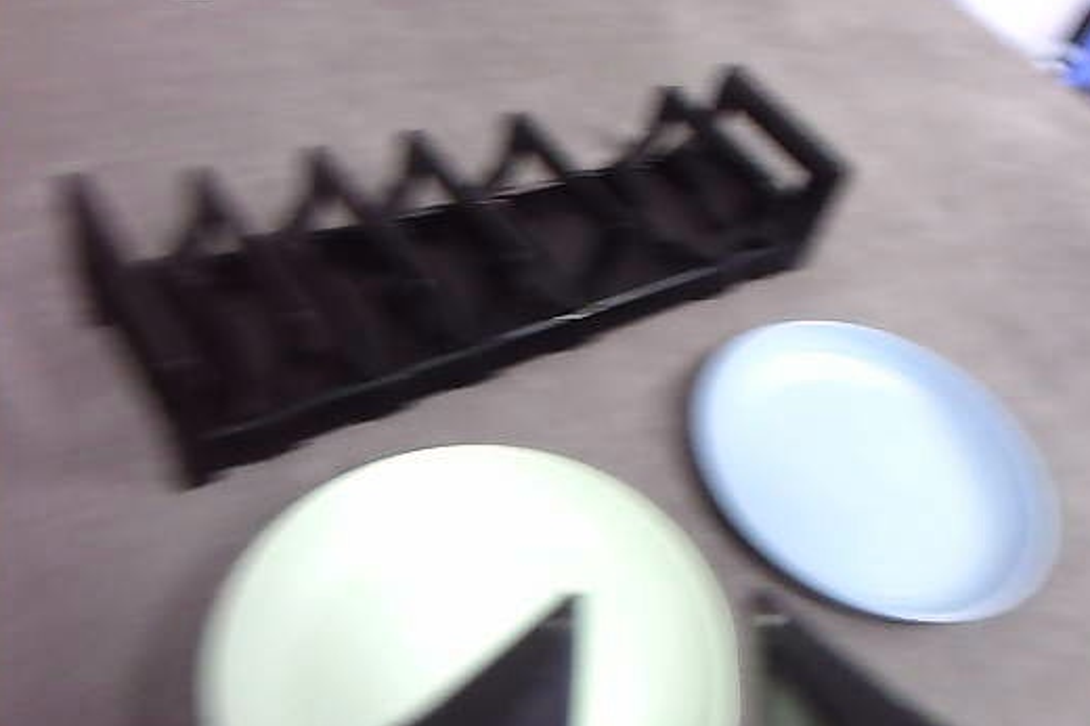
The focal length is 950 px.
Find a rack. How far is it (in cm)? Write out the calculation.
Location: (451, 263)
Opposite edges: (113, 334), (825, 219)
Size in the image = √((825 - 113)² + (334 - 219)²) = 721 px
Actual size ≈ 40.0 cm
Depth = focal length × actual size / size in the image = 950 × 40.0 / 721 = 52.7 cm
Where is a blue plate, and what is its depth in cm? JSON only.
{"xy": [875, 464], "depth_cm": 53.2}
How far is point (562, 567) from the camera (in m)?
0.429
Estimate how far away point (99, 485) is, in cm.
39.8
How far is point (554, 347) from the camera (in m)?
0.516
